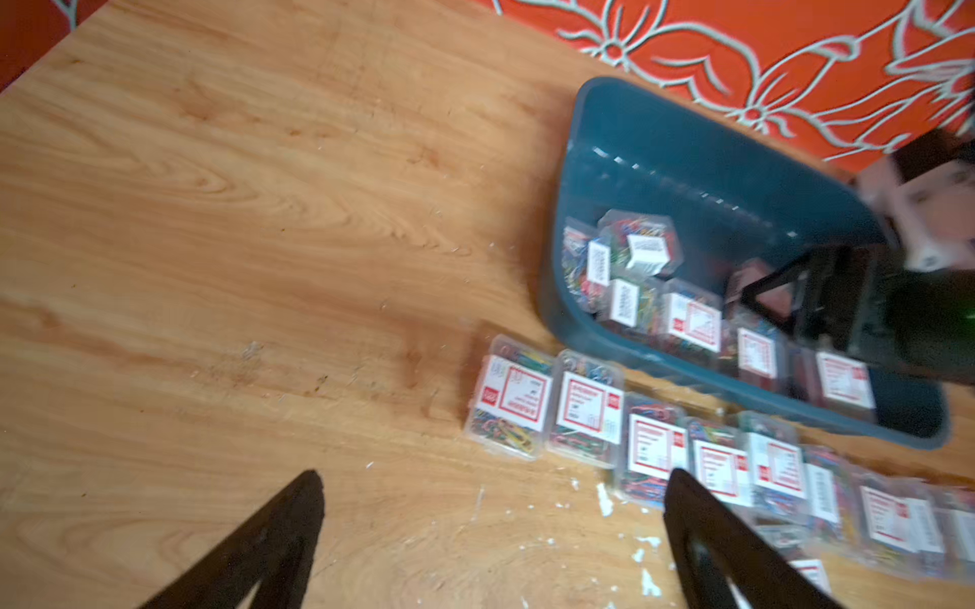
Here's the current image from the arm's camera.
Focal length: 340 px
How far forward must the end effector still travel before its fingertips draw even with the dark teal plastic tray near 651,159? Give it in inches. Round it. Number only. Answer: 13
how much sideways and how much vertical for the gripper to target the dark teal plastic tray near 651,159
Give it in inches. Round it. Number only. Positive means right and up. Answer: (7, 2)
